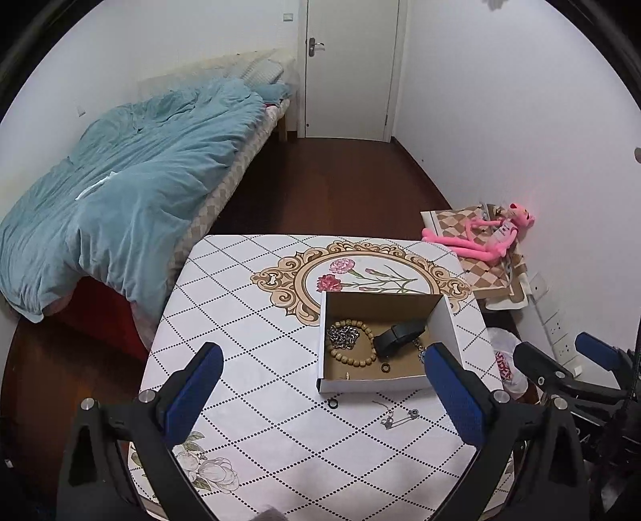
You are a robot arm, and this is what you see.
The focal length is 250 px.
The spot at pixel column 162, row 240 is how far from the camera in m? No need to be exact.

0.37m

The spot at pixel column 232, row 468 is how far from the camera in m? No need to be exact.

0.22m

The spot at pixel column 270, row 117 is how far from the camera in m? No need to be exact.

1.21m

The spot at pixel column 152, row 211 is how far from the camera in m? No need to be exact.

0.36m

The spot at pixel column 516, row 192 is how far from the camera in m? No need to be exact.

0.73m

